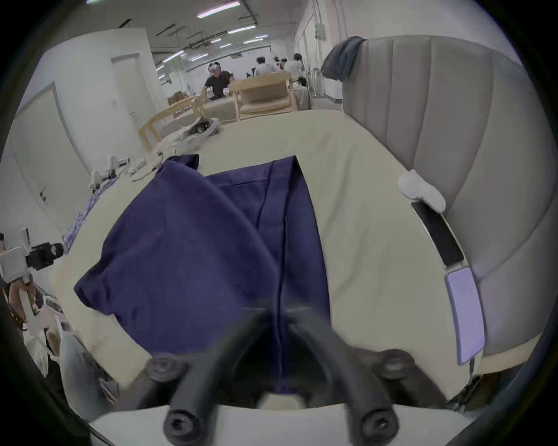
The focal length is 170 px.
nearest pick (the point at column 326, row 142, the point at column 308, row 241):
The point at column 308, row 241
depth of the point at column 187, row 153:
61.6 centimeters
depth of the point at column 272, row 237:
24.6 centimeters
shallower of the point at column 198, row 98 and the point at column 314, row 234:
The point at column 314, row 234
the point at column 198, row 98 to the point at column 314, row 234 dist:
144.0 centimeters
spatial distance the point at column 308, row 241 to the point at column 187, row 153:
67.2 centimeters
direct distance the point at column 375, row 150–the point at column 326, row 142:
16.1 centimeters
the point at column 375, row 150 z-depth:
42.8 centimeters
